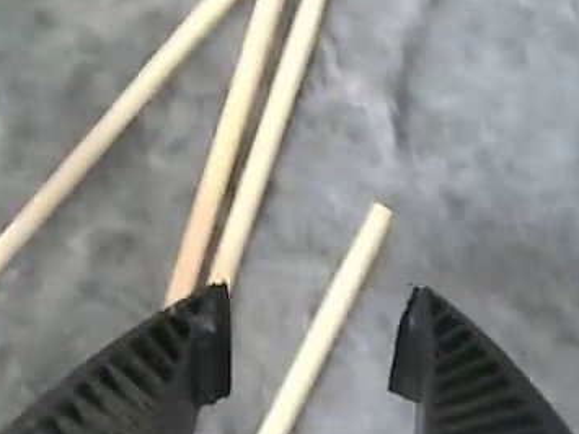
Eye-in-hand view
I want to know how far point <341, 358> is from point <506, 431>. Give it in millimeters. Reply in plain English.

The estimated distance from point <506, 431> to point <341, 358> is 74 millimetres.

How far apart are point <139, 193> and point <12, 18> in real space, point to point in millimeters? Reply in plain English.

The actual distance between point <139, 193> and point <12, 18> is close to 66 millimetres.

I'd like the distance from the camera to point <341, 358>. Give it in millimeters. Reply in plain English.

From where the picture was taken, point <341, 358> is about 171 millimetres away.

